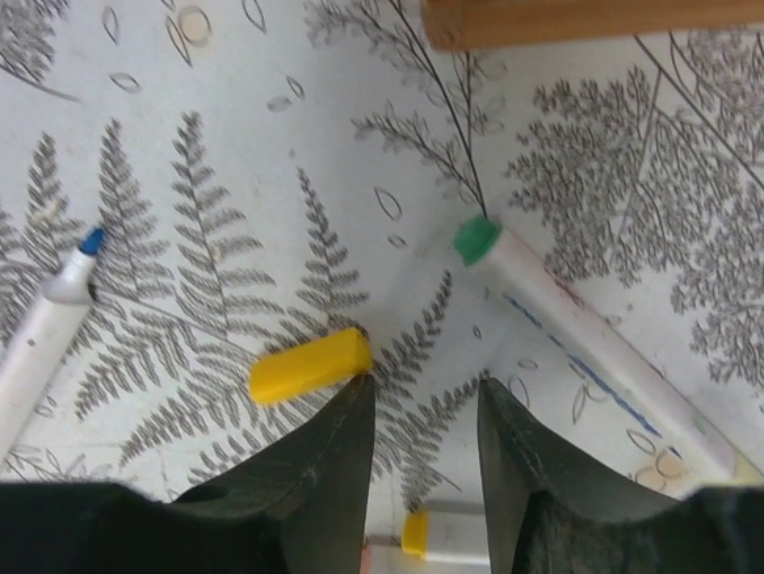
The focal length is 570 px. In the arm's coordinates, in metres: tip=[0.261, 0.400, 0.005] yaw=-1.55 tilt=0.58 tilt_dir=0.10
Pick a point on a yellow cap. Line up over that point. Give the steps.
Yellow cap: pixel (412, 541)
Where the gripper would land: (425, 383)
Error right in the image ≈ -0.003 m
Error up in the image ≈ -0.046 m
Image right, in the arm's axes = (cos(yaw), sin(yaw)) = (cos(-1.55), sin(-1.55)) = (0.021, -1.000)
Image up, in the arm's axes = (-sin(yaw), cos(yaw)) = (1.000, 0.021)
Move = error right × image right + error up × image up = -0.003 × (0.021, -1.000) + (-0.046) × (1.000, 0.021) = (-0.046, 0.002) m
Target = tip + move = (0.261, 0.400) + (-0.046, 0.002) = (0.215, 0.402) m
Distance to move = √((-0.046)² + 0.002²) = 0.046 m
Lined up to begin with (within 0.02 m)? 0.046 ≥ 0.02, so no
